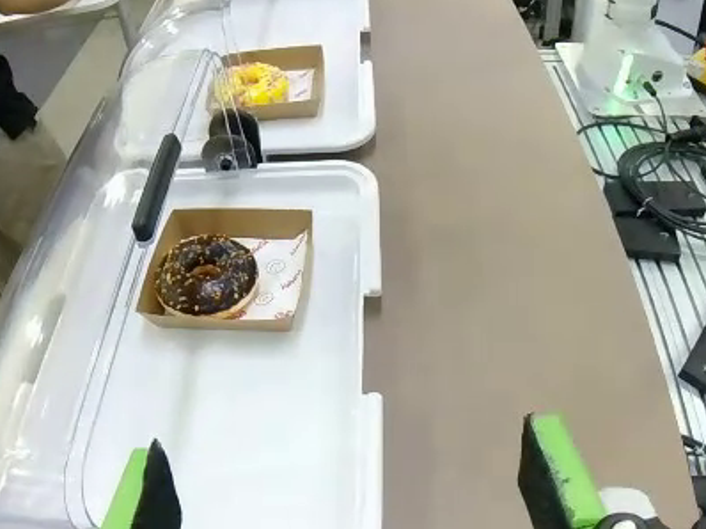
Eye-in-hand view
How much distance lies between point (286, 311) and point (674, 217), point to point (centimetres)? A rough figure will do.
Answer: roughly 56 centimetres
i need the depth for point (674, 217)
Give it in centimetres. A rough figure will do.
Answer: roughly 79 centimetres
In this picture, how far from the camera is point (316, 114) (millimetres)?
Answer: roughly 749 millimetres
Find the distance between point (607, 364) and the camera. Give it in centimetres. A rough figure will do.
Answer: roughly 52 centimetres
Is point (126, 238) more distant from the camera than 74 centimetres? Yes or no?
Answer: no
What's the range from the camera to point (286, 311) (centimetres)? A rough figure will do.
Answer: roughly 55 centimetres
